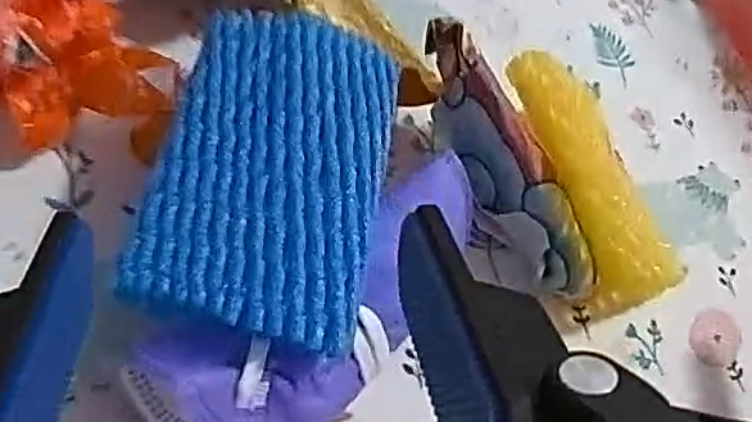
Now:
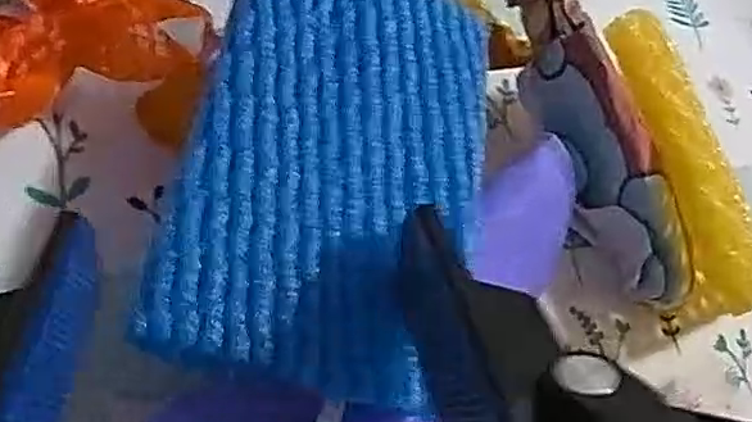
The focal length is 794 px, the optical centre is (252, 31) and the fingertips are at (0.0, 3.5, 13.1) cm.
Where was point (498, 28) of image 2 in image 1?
[414, 71]
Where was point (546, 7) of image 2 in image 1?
[453, 52]
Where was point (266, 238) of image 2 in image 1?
[212, 221]
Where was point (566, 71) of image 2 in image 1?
[466, 101]
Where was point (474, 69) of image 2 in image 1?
[383, 103]
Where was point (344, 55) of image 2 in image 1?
[277, 94]
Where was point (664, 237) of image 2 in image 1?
[561, 237]
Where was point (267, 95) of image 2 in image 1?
[214, 124]
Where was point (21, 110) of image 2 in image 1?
[40, 140]
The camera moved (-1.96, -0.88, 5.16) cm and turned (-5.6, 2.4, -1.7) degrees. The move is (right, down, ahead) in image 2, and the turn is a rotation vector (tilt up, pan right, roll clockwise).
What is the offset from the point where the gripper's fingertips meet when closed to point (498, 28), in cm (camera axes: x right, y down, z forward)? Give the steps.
Same point in image 1: (414, 71)
Lens distortion: small
Without the rotation = (414, 71) rotated by (5.6, -2.4, 1.7) degrees = (379, -2)
Parallax in x = 379 - 498 = -119 px
Pixels from centre = 379 - 252 = 127 px
Depth = (focal length * move right - pixels from centre * move ahead) / parallax = (794 * (-1.96) - 127 * 5.16) / (-119) = (-1556.24 - 655.32) / (-119) = -2211.56 / (-119) = 18.6 cm
Right of the camera ~ 6.0 cm
Down from the camera ~ -0.1 cm
From the fingertips = (right, down, depth) - fingertips = (6.0, -0.1, 18.6) - (0.0, 3.5, 13.1) = (6.0, -3.6, 5.5) cm
Between the fingers? no
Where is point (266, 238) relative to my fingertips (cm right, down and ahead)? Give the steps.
Same point in image 1: (212, 221)
Lens distortion: small
Without the rotation = (212, 221) rotated by (5.6, -2.4, 1.7) degrees = (175, 139)
Parallax in y = 139 - 238 = -99 px
Pixels from centre = 139 - 31 = 108 px
Depth = (focal length * move down - pixels from centre * move ahead) / parallax = (794 * (-0.88) - 108 * 5.16) / (-99) = (-698.72 - 557.28) / (-99) = -1256 / (-99) = 12.7 cm
Right of the camera = (x - centre x) * depth / focal length = (266 - 252) * 12.7 / 794 = 0.2 cm
Down from the camera = (y - centre y) * depth / focal length = (238 - 31) * 12.7 / 794 = 3.3 cm
From the fingertips = (right, down, depth) - fingertips = (0.2, 3.3, 12.7) - (0.0, 3.5, 13.1) = (0.2, -0.2, -0.4) cm
Between the fingers? yes
